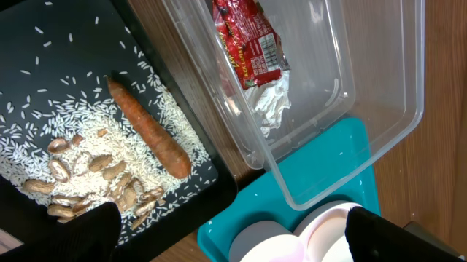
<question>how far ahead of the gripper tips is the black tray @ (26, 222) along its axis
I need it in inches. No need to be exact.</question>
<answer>4 inches.</answer>
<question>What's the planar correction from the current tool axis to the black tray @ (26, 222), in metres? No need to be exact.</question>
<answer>Left: 0.20 metres; down: 0.11 metres.</answer>
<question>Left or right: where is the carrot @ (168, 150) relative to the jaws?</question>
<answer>Left.</answer>
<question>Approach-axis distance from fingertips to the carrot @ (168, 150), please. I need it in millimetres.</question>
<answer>140 millimetres.</answer>
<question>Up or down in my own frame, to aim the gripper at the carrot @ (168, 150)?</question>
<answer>Down.</answer>
